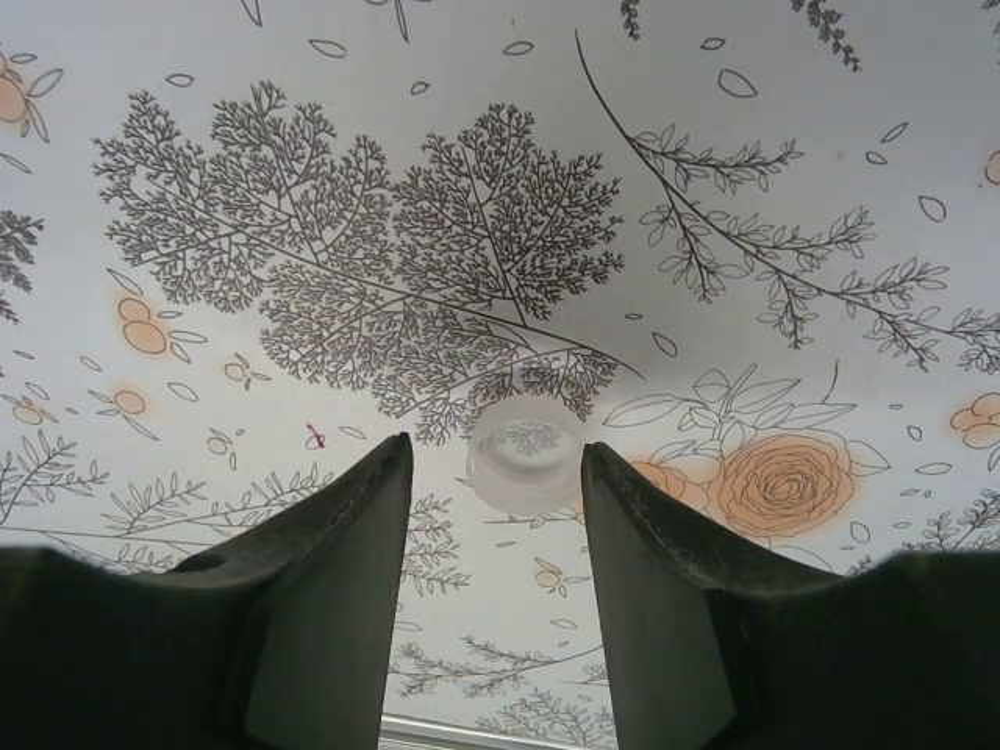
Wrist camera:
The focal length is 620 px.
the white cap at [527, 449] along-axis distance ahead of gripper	1.1 centimetres
